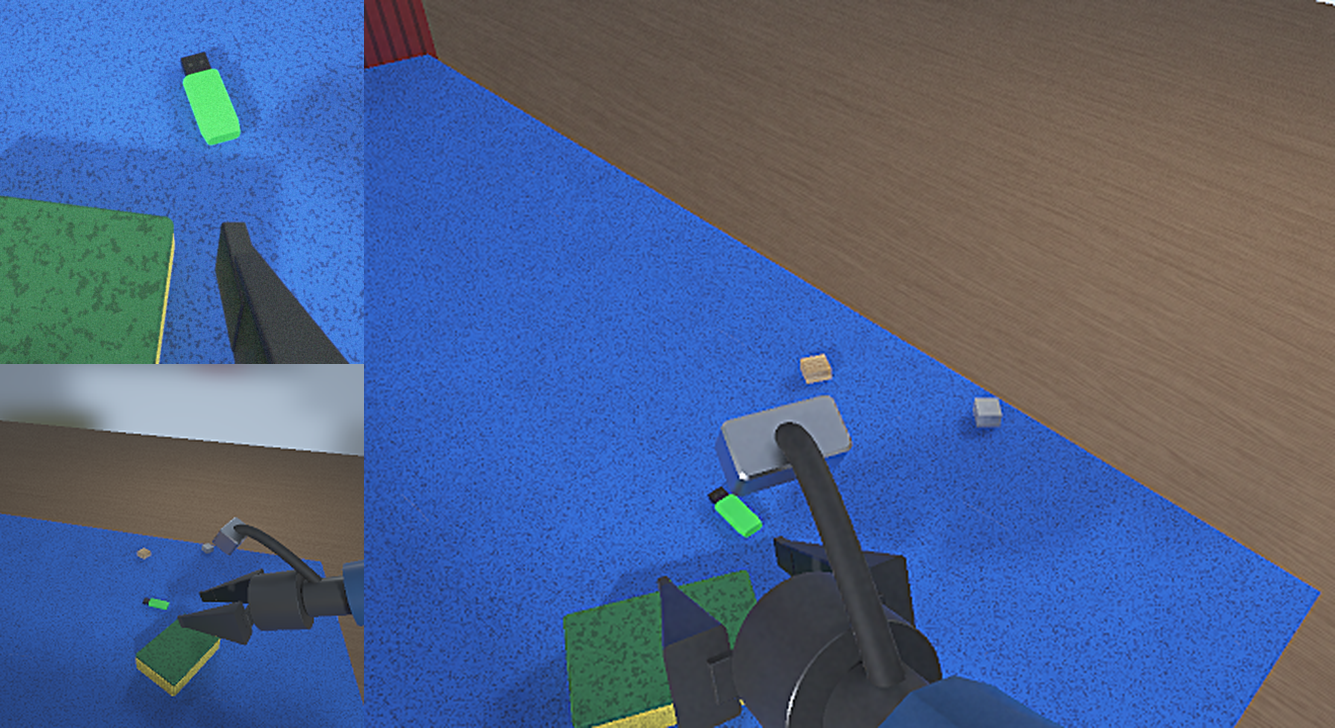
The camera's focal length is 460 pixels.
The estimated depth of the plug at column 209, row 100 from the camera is 20.4 cm.
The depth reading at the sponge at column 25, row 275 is 15.0 cm.
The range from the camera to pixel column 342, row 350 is 17.0 cm.
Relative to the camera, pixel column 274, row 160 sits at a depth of 20.1 cm.
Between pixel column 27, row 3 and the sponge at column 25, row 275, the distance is 15.8 cm.
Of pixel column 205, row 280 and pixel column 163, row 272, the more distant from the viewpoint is pixel column 205, row 280.
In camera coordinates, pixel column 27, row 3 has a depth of 23.9 cm.
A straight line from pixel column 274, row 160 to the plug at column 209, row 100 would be 3.8 cm long.
